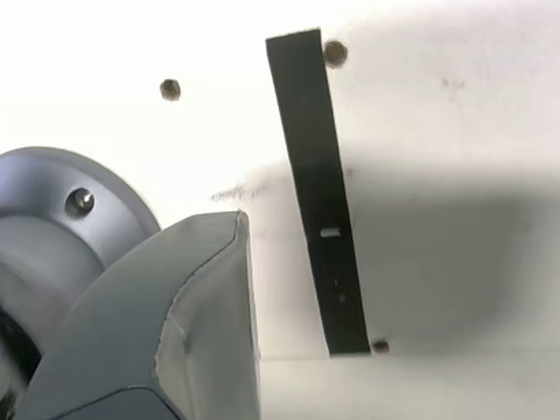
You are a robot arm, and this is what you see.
What is the depth value of the strip? Roughly is fine.
=> 9 inches.
